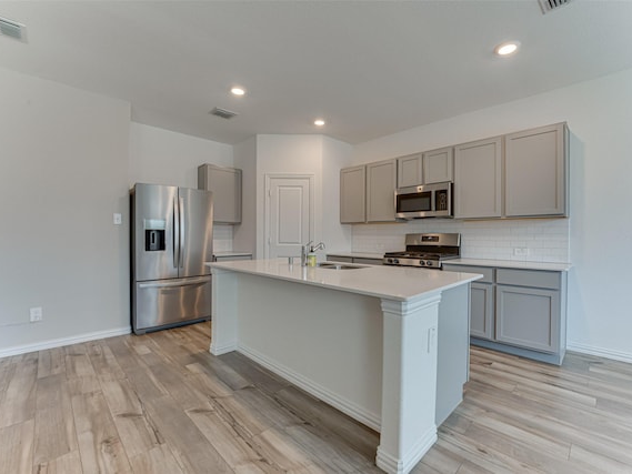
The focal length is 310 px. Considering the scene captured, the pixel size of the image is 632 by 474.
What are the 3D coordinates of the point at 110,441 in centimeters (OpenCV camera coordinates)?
(-114, 114, 173)

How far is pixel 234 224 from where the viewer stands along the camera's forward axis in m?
5.05

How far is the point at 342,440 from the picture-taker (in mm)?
1712

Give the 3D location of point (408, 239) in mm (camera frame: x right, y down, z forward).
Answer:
(1306, 33, 4273)

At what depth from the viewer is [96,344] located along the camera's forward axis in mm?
3228

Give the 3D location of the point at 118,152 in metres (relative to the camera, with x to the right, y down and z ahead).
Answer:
(-2.26, -0.97, 3.55)

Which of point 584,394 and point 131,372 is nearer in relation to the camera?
point 584,394

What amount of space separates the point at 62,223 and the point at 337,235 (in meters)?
3.40

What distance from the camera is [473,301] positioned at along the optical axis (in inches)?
123

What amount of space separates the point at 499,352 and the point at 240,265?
2.68 metres

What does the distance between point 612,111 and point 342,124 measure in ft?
9.27

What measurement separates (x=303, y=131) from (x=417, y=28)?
2434 mm

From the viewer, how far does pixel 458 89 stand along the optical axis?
3.14 meters

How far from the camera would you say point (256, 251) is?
179 inches

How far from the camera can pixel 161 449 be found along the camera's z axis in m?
1.66

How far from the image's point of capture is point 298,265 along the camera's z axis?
2.70m

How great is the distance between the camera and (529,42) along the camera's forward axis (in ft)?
7.70

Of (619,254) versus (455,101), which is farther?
(455,101)

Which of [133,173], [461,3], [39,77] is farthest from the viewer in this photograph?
[133,173]

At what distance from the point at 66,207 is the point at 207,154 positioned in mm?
2153

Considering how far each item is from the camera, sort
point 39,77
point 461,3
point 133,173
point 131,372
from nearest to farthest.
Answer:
point 461,3, point 131,372, point 39,77, point 133,173

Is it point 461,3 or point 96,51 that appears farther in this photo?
point 96,51

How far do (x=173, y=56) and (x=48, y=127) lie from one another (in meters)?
1.62
